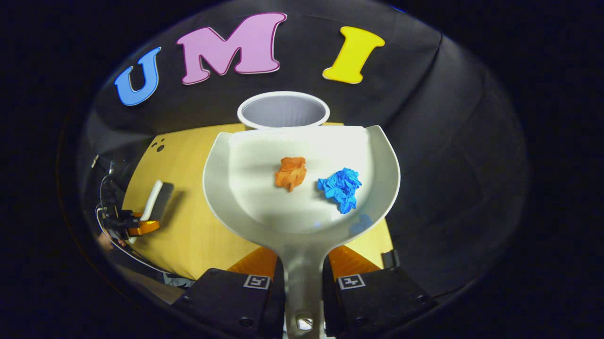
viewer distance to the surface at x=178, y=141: 575 millimeters
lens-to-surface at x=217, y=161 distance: 169 millimeters
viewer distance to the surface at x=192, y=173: 479 millimeters
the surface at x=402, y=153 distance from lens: 594 millimeters
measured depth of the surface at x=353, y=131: 190 millimeters
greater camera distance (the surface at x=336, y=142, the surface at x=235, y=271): The surface at x=336, y=142
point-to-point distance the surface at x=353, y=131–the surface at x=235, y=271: 217 millimeters
